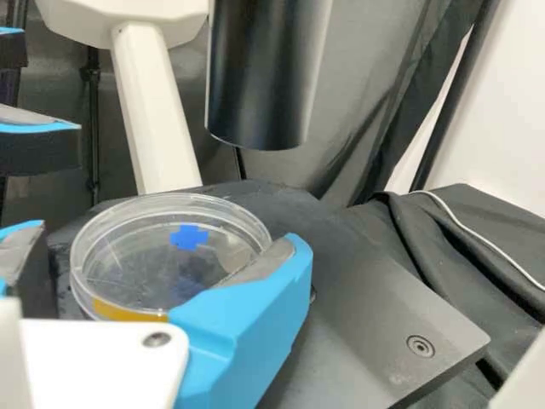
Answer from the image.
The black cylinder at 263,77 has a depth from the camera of 138 mm.
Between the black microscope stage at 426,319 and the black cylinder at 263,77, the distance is 142 mm.
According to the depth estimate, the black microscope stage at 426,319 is 189 mm from the camera.
